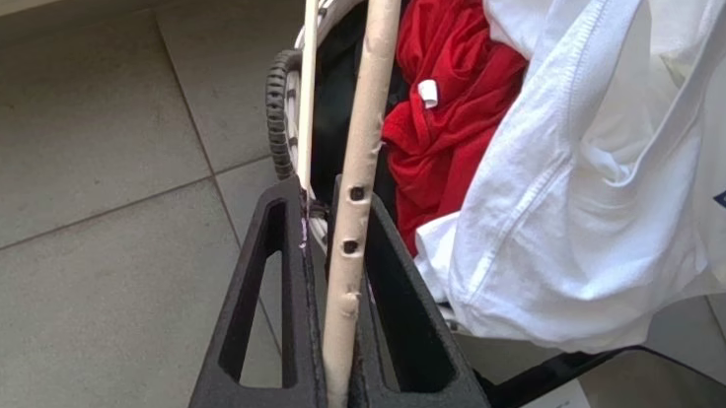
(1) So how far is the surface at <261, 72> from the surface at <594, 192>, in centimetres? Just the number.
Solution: 50.7
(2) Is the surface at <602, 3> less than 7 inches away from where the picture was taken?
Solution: No
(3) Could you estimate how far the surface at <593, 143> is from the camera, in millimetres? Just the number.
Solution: 463
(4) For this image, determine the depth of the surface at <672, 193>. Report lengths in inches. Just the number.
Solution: 18.7
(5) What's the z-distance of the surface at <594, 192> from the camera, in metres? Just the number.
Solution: 0.455
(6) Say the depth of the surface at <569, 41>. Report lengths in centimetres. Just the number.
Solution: 42.4
